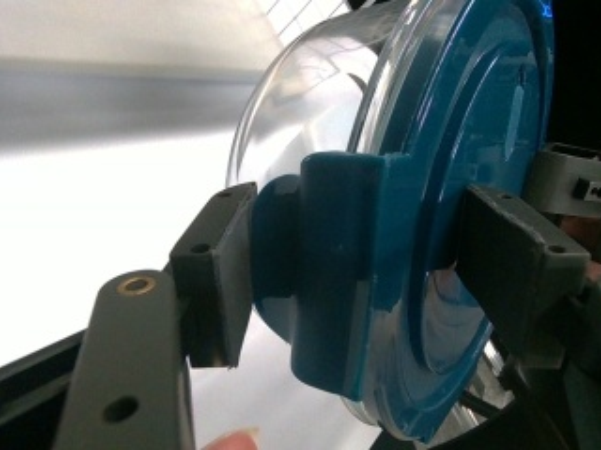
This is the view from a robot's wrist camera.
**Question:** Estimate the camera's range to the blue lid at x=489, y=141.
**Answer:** approx. 128 millimeters

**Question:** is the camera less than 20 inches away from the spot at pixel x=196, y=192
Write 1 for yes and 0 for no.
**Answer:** 1

